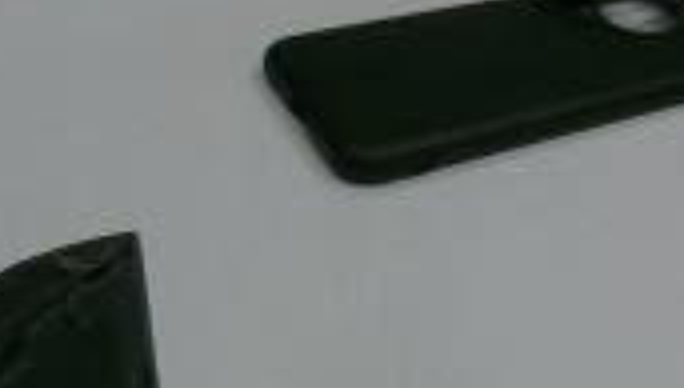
[request] Estimate the camera's range to the point at (222, 70). Report lengths in mm. A rough figure will do.
[reply] 299 mm
[request] Estimate the camera's range to the point at (34, 214). Report lengths in mm. A rough figure will do.
[reply] 240 mm
[request] Estimate the camera's range to the point at (370, 30). Report lengths in mm. A rough figure will do.
[reply] 300 mm
[request] Estimate the camera's range to the point at (278, 282). Report lengths in mm. A rough figure will do.
[reply] 217 mm
[request] Estimate the camera's range to the point at (598, 270). Report lengths in mm. A rough figure will do.
[reply] 217 mm
[request] Estimate the camera's range to the point at (94, 370). Report lengths in mm. A rough figure will do.
[reply] 82 mm
[request] How far into the scene is the point at (342, 230), counting from the camera, in mm? A rough figure will do.
[reply] 232 mm
[request] The point at (598, 270) to the point at (34, 214), how far, in mm? A rough figure will do.
[reply] 146 mm
